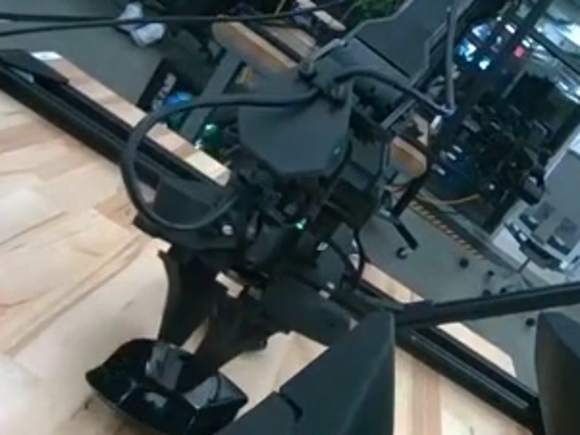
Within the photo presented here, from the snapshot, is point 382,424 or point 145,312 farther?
point 145,312

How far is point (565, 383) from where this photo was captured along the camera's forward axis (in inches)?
3.30

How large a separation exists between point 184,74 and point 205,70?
8.6 centimetres

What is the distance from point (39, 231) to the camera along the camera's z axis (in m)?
0.550

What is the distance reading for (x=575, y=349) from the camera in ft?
0.272

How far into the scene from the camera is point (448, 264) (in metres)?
3.451

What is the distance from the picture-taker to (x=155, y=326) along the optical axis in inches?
20.51

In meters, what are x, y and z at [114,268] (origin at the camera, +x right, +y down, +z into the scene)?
(-0.143, 0.044, 0.561)

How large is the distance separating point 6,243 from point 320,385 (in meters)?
0.489

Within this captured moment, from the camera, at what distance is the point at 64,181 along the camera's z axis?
0.640 meters

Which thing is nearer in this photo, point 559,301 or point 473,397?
point 559,301

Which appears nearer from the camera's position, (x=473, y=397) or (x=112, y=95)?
(x=473, y=397)

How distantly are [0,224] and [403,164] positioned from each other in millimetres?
1545

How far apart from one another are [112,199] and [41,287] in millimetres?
181

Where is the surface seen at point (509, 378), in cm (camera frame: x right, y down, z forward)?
(27.6, 20.4, 74.6)

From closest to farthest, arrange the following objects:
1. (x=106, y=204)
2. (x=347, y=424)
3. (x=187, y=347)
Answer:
(x=347, y=424)
(x=187, y=347)
(x=106, y=204)

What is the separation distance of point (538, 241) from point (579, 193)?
35.9 cm

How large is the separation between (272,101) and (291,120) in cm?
1.6

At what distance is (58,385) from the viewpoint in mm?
420

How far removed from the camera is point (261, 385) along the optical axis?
52.2cm

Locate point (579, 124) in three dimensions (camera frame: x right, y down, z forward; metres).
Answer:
(1.709, -0.562, 3.482)

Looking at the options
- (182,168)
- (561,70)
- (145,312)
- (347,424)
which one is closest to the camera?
(347,424)

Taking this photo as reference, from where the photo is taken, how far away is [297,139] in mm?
378
